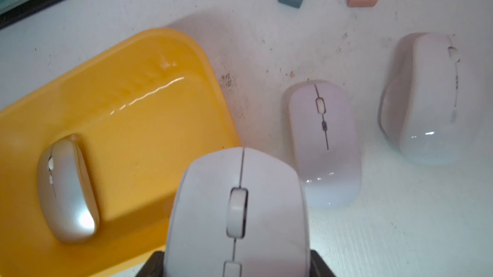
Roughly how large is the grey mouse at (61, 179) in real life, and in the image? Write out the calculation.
Actual span ≈ 10.8 cm
Edges: (52, 144), (78, 242)
Apparent span = √((78 - 52)² + (242 - 144)²) = 101 px
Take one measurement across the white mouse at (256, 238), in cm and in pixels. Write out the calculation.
Actual span ≈ 5.3 cm
Edges: (167, 238), (308, 238)
Apparent span = 308 - 167 = 141 px
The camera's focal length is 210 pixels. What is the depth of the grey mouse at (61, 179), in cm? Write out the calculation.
Distance = focal length × actual span / apparent span = 210 × 10.8 / 101 = 22.5 cm
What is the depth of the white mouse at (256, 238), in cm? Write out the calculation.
Distance = focal length × actual span / apparent span = 210 × 5.3 / 141 = 7.9 cm
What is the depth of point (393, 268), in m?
0.20
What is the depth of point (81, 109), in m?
0.23
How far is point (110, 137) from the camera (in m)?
0.25
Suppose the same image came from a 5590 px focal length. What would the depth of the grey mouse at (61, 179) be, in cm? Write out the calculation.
Distance = focal length × actual span / apparent span = 5590 × 10.8 / 101 = 597.7 cm
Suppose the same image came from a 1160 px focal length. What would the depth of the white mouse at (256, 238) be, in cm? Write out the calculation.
Distance = focal length × actual span / apparent span = 1160 × 5.3 / 141 = 43.6 cm
